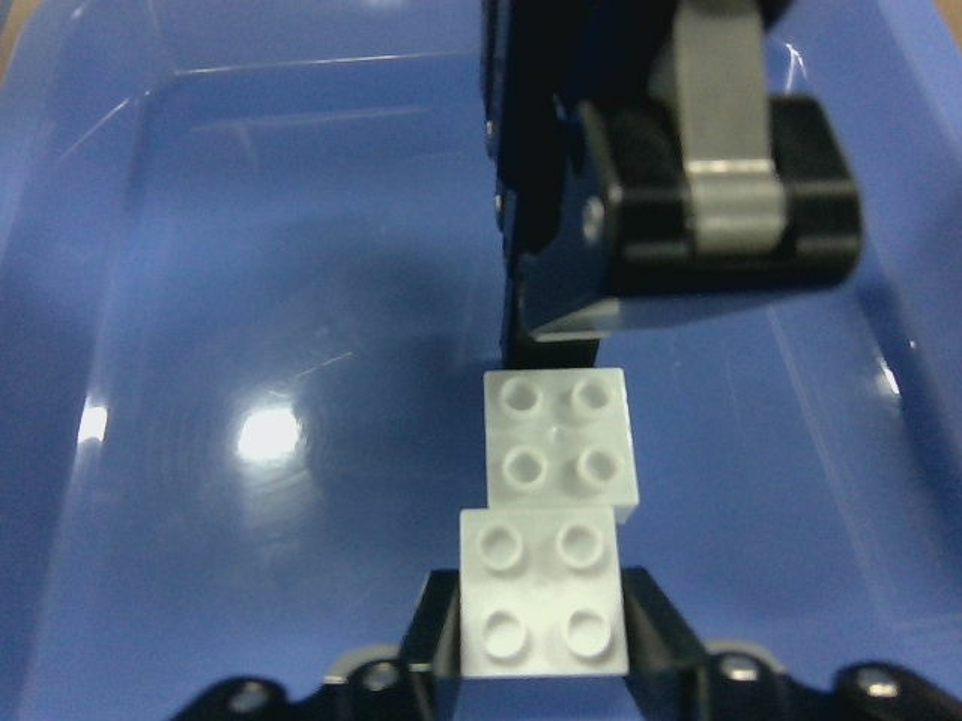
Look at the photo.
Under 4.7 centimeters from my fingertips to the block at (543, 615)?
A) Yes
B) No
A) Yes
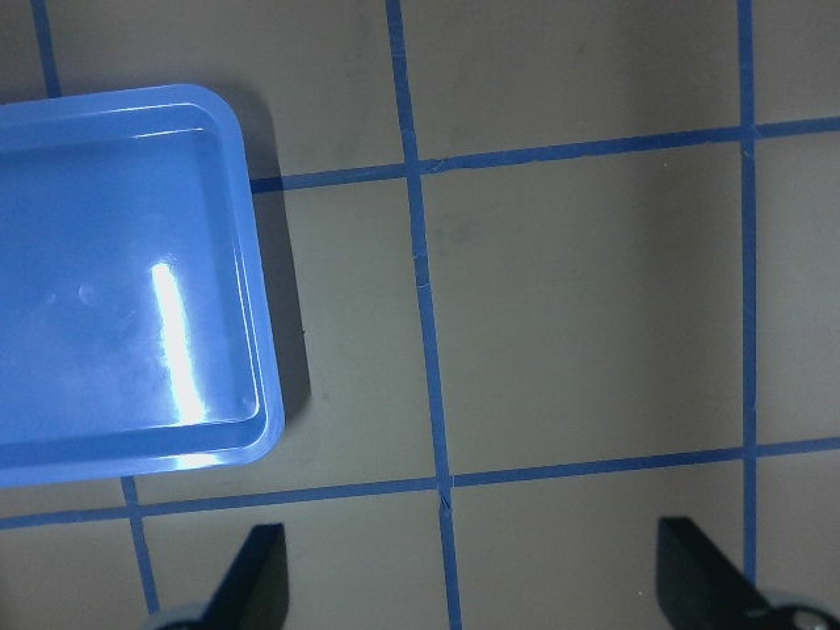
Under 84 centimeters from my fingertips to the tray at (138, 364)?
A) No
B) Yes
B) Yes
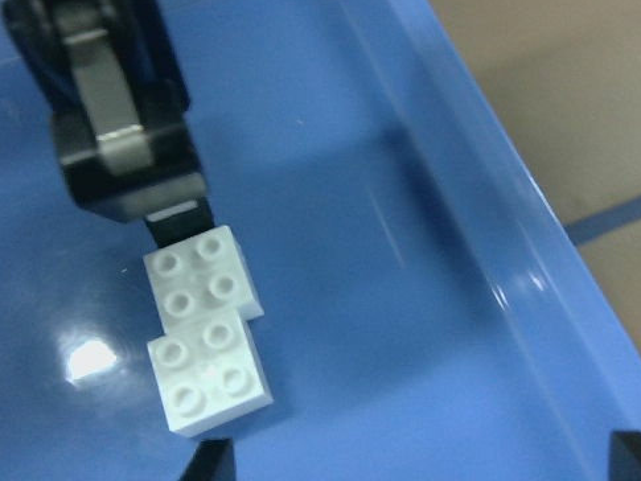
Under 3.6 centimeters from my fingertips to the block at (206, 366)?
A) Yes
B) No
B) No
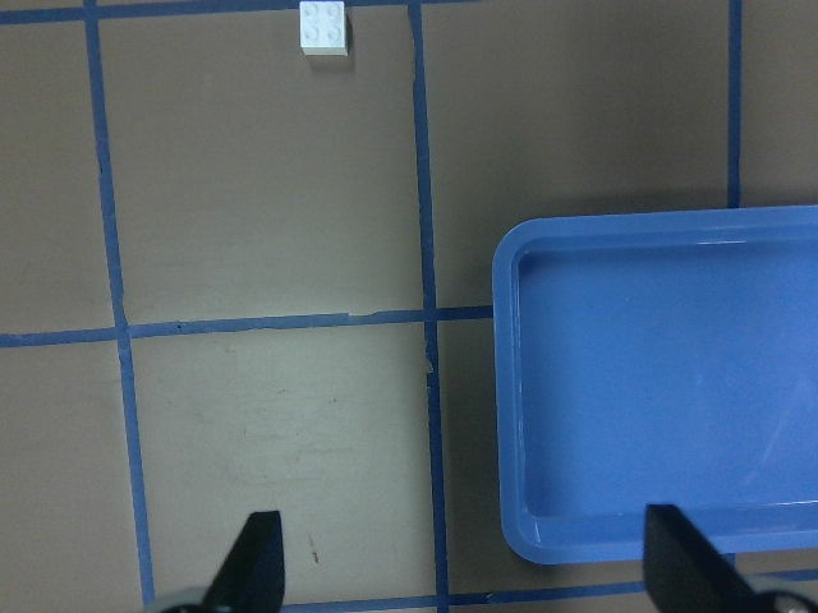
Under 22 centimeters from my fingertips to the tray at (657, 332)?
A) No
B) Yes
A) No
